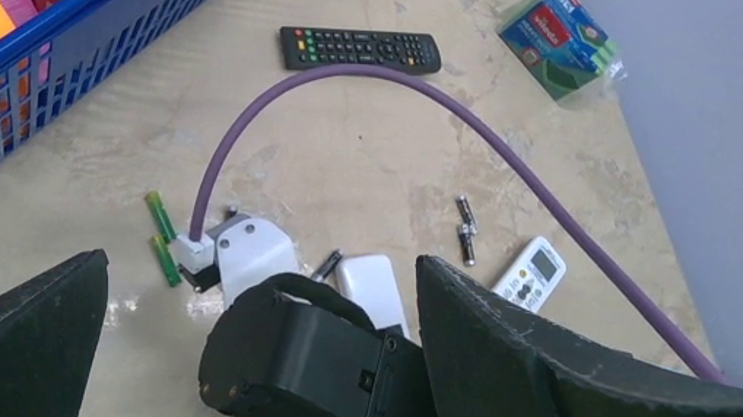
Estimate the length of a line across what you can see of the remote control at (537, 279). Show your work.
Physical span ≈ 4.9 cm
Edges: (514, 262), (552, 290)
Span in pixels = √((552 - 514)² + (290 - 262)²) = 47 px
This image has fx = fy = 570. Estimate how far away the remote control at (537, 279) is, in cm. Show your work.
Distance from the camera = focal length · physical span / span in pixels = 570 · 4.9 / 47 = 59.4 cm
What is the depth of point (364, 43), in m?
0.604
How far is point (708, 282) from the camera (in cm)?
71.1
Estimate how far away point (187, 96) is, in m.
0.522
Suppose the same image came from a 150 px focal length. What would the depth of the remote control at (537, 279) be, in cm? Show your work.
Distance from the camera = focal length · physical span / span in pixels = 150 · 4.9 / 47 = 15.6 cm
